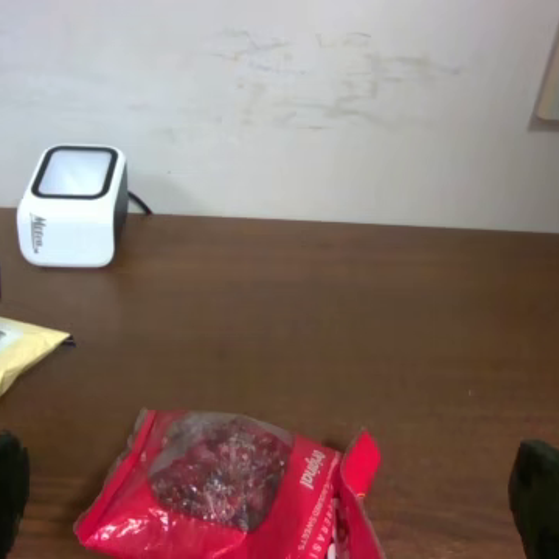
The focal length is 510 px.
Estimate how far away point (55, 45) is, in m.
0.53
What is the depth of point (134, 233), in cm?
57.4
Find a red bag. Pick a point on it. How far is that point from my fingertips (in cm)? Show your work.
Where the fingertips would meet: at (266, 462), depth ~ 9.5 cm
Red bag: at (218, 491), depth ~ 24.5 cm
Ahead = object depth - fingertip depth = 24.5 - 9.5 = 15.0 cm
Right of the fingertips ~ -2.4 cm
Down from the fingertips ~ 7.0 cm
Straight-line distance = sqrt(ahead**2 + right**2 + down**2) = sqrt(15.0**2 + (-2.4)**2 + 7.0**2) = 16.7 cm
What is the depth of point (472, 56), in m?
0.54
